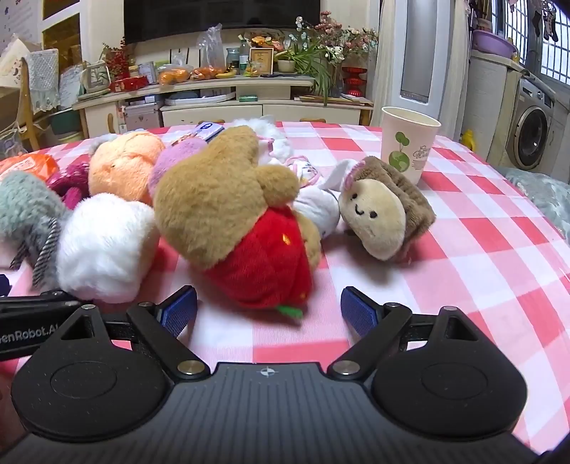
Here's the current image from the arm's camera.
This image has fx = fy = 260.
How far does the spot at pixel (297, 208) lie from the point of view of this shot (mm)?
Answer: 168 mm.
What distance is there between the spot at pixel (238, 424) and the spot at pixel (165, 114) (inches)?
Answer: 56.2 in.
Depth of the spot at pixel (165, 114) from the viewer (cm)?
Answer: 121.4 cm.
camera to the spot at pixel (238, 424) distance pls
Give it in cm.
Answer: 4.1 cm.
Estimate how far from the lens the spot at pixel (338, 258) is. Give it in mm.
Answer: 185 mm.
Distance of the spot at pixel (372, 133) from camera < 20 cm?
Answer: No.
